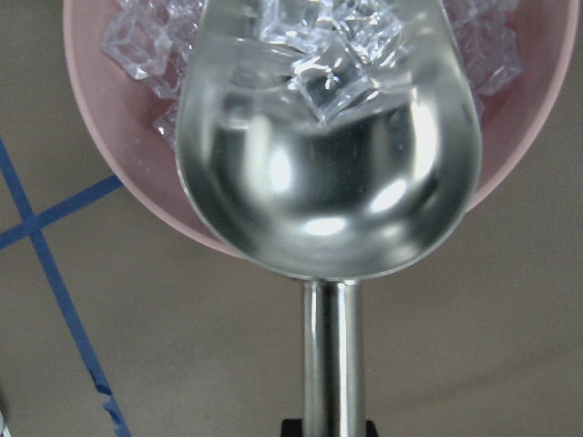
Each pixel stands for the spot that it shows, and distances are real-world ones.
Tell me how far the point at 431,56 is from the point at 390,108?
29mm

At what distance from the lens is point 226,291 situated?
26.9 cm

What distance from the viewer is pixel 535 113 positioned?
153mm

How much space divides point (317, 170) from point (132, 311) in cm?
19.4

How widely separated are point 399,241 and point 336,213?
0.02 metres

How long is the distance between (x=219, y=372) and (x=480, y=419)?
0.16 m

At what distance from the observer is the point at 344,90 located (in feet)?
0.49

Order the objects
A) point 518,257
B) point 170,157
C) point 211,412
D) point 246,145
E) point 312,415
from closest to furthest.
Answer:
1. point 312,415
2. point 246,145
3. point 170,157
4. point 518,257
5. point 211,412

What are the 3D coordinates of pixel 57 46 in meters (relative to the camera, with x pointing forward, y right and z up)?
(0.279, -0.156, 0.113)

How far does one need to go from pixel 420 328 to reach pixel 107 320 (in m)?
0.20

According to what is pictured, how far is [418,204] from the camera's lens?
0.450 ft

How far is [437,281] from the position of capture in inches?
9.90

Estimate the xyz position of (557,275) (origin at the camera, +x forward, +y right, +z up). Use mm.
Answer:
(243, 153, -34)

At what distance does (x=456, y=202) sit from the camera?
0.14m

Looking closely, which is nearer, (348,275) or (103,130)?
(348,275)

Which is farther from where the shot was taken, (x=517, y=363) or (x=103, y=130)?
(x=517, y=363)

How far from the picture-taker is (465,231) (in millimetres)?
249

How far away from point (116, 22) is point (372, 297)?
20.4 centimetres

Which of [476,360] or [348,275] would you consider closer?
[348,275]

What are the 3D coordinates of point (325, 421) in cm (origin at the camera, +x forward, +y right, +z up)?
(11.5, 0.9, -5.6)

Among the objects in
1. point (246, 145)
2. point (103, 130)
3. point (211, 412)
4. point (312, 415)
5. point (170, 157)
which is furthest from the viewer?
point (211, 412)

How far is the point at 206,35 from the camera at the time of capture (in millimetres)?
155

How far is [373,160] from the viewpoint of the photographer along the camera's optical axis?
0.14m
